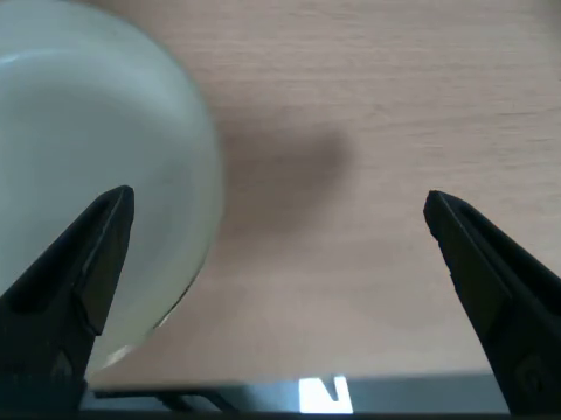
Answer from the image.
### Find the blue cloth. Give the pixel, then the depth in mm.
No blue cloth in this image

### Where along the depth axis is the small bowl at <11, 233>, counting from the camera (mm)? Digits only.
162

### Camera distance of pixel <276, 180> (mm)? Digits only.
183

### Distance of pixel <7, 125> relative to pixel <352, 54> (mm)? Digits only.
169

